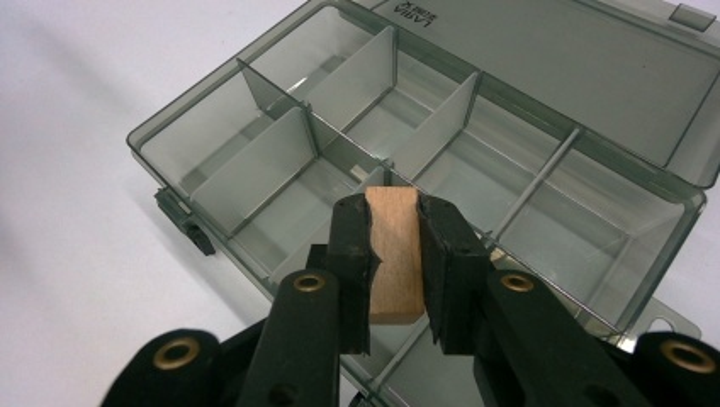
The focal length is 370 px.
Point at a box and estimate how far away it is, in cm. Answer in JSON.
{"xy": [168, 160], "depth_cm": 18.0}
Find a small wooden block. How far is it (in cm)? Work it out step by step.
Position in the image: (394, 272)
Edge pixels: (392, 188), (398, 325)
Span in the image = √((398 - 392)² + (325 - 188)²) = 137 px
Physical span ≈ 3.4 cm
Depth = focal length · physical span / span in the image = 370 · 3.4 / 137 = 9.2 cm
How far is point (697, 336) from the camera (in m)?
0.147
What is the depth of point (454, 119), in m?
0.176
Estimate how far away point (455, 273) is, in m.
0.072
